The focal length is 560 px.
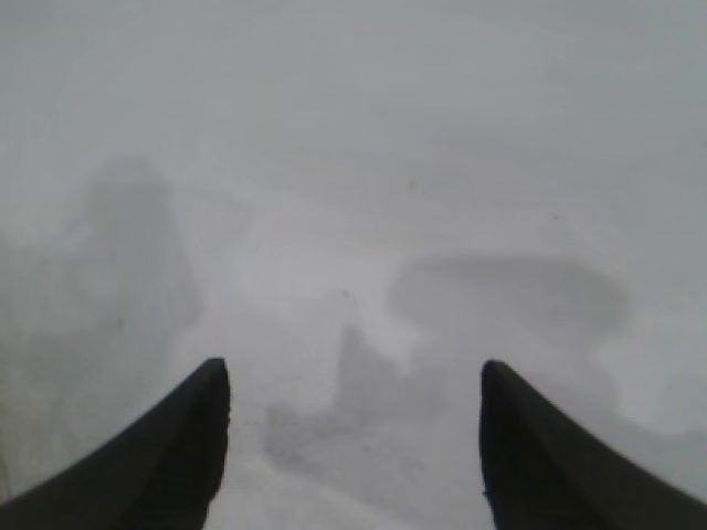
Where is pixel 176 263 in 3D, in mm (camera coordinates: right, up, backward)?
(-77, -4, -243)

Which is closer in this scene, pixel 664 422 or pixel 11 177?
pixel 664 422

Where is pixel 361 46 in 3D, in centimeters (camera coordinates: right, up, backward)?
(0.2, 8.7, -23.9)

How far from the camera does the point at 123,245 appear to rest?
0.251 m

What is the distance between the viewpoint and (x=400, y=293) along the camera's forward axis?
0.703ft

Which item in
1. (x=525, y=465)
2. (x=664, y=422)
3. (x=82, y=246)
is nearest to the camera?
(x=525, y=465)

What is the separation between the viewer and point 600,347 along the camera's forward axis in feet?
0.632

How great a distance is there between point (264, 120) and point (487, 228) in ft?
0.348

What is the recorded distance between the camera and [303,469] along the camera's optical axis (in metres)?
0.212

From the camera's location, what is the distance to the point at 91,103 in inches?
10.69

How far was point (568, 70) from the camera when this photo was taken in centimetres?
21.3

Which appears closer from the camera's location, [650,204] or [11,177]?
[650,204]

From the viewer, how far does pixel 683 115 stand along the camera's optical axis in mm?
200

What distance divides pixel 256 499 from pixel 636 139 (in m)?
0.191

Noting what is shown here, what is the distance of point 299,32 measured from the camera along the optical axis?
248 millimetres

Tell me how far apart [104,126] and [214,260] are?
9.0 cm

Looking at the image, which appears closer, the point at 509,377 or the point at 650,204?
the point at 509,377

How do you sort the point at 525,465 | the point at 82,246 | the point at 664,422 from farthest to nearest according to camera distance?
the point at 82,246
the point at 664,422
the point at 525,465

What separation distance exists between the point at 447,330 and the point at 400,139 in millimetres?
78

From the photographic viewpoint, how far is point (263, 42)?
0.252 metres

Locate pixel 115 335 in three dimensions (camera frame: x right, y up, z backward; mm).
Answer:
(-103, -35, -244)

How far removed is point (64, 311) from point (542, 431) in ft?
0.744

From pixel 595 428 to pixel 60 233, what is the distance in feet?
0.776
